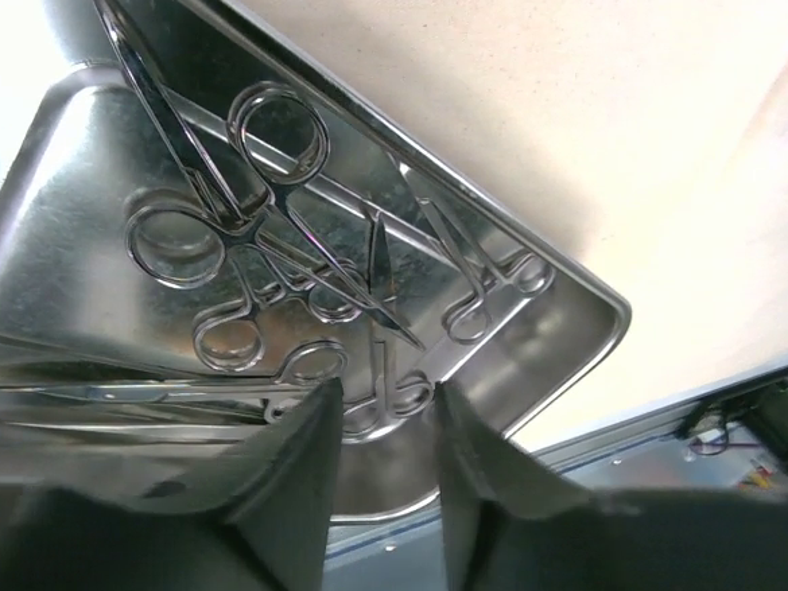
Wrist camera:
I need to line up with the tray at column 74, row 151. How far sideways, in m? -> Left: 0.077 m
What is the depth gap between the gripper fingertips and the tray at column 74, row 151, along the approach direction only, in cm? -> 3.2 cm
